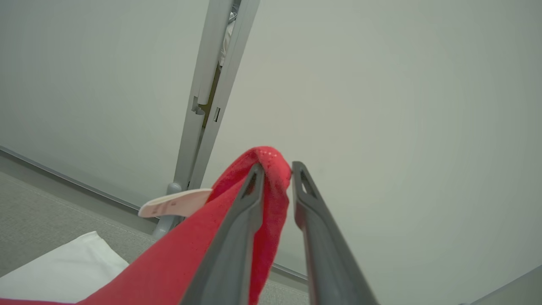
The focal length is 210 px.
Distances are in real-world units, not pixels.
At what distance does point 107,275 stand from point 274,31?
0.45m

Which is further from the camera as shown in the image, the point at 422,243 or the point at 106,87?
the point at 422,243

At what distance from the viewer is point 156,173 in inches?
21.91

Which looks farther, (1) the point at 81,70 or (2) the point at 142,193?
(2) the point at 142,193

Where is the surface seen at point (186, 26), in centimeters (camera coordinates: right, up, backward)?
(-15.6, 23.0, -38.2)

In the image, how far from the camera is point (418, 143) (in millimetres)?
445

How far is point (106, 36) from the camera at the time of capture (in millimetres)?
403

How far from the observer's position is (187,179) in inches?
21.97

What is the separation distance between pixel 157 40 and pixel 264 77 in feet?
0.72

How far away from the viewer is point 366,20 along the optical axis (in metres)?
0.36

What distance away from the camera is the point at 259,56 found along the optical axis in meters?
0.40

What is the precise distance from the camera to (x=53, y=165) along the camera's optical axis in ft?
1.89

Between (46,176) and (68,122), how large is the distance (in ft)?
0.49

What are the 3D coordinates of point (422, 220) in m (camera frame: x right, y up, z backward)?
(0.402, -0.189, -0.538)

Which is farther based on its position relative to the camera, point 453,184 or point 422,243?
point 422,243

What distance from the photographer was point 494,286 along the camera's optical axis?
62.2 cm

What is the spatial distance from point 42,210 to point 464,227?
0.91 m

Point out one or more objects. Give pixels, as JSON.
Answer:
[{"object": "label", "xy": [173, 203]}]
